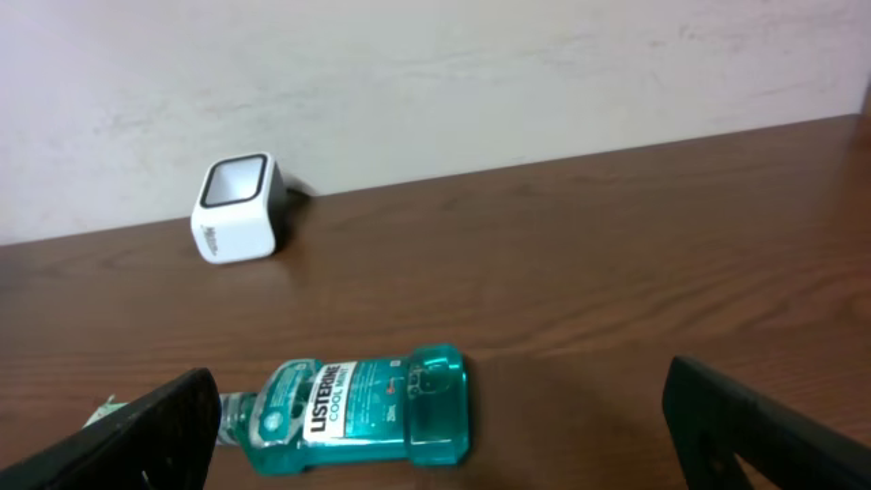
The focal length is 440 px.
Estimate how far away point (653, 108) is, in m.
0.551
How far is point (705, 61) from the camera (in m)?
0.522
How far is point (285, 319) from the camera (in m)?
0.397
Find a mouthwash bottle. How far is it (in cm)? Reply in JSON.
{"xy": [379, 409], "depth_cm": 25.1}
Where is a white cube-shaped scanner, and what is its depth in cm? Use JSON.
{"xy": [240, 208], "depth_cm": 47.1}
